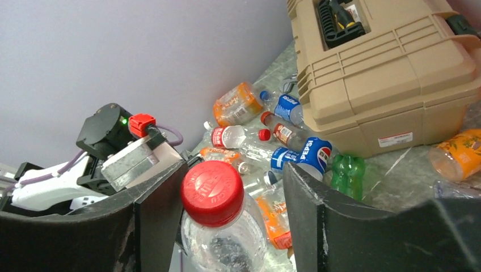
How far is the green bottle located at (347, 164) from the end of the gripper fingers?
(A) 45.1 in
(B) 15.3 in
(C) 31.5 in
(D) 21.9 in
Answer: B
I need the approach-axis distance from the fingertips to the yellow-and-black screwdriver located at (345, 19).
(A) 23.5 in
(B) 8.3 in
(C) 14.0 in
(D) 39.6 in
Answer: C
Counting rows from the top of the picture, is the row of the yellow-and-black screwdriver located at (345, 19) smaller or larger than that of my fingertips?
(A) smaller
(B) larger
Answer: A
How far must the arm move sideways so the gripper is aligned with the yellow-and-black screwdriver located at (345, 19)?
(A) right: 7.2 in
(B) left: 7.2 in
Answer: A
